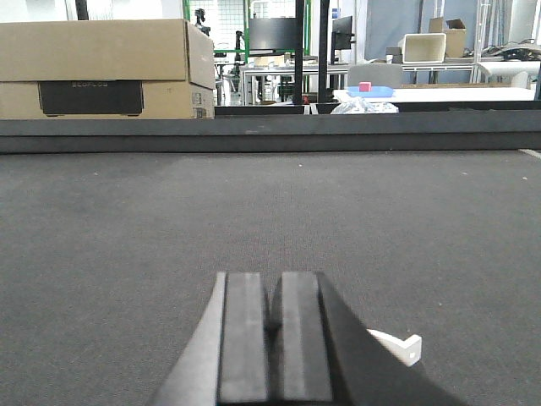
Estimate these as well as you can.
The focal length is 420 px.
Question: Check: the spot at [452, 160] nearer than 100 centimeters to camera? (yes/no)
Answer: yes

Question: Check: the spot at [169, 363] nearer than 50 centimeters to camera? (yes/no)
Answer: yes

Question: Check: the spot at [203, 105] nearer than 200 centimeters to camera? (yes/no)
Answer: yes

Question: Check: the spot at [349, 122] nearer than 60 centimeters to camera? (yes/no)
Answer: no

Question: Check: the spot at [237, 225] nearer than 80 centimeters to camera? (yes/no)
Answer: yes

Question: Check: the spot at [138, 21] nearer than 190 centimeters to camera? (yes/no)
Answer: yes

